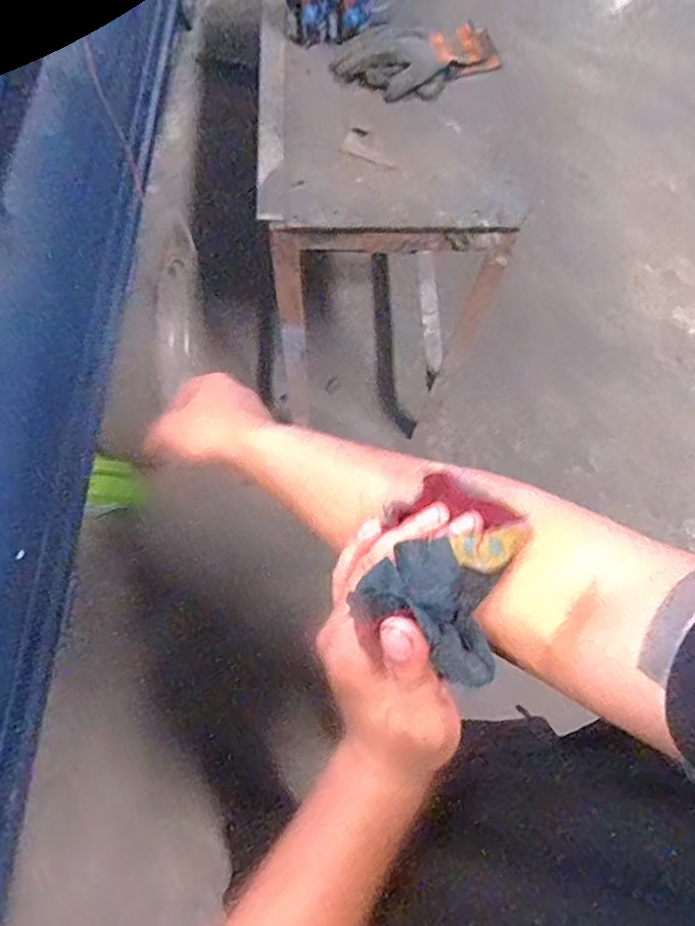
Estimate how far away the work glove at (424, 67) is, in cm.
91.9
